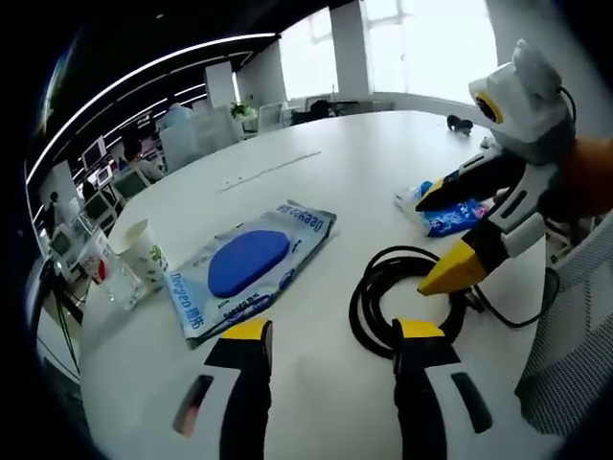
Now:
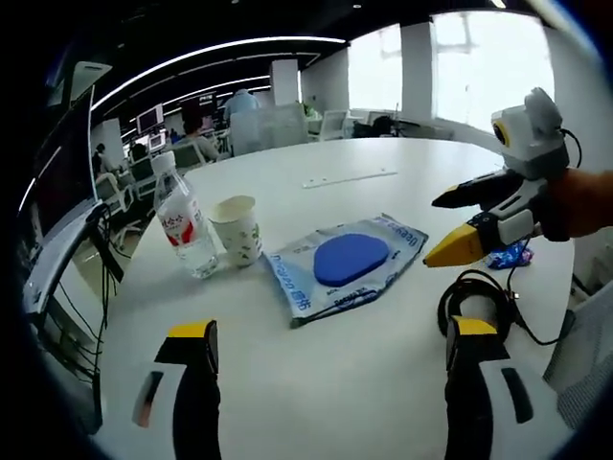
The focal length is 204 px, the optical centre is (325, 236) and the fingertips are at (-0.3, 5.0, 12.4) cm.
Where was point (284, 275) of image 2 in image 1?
[182, 293]
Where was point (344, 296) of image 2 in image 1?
[233, 308]
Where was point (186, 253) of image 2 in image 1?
[109, 288]
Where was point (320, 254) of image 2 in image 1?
[214, 263]
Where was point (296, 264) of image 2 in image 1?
[194, 278]
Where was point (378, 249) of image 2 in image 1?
[277, 244]
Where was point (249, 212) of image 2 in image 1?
[141, 236]
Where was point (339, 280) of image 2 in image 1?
[229, 289]
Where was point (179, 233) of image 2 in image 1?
[96, 272]
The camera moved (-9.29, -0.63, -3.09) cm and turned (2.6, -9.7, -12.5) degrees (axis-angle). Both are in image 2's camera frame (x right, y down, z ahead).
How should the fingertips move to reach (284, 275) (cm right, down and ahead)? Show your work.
Same point in image 1: (182, 293)
Lens distortion: too large to triangulate
Estimated depth ≈ 24.0 cm
Right of the camera ≈ -5.0 cm
Down from the camera ≈ 4.7 cm
Offset = (right, down, depth) - fingertips = (-5.0, 4.7, 24.0) - (-0.3, 5.0, 12.4) = (-4.7, -0.3, 11.6) cm
Between the fingers? no
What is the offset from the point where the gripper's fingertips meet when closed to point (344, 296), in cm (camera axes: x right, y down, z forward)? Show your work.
Same point in image 1: (233, 308)
Lens distortion: too large to triangulate
Estimated depth ≈ 21.8 cm
Right of the camera ≈ 2.0 cm
Down from the camera ≈ 6.6 cm
Offset = (right, down, depth) - fingertips = (2.0, 6.6, 21.8) - (-0.3, 5.0, 12.4) = (2.3, 1.6, 9.4) cm
Between the fingers? no
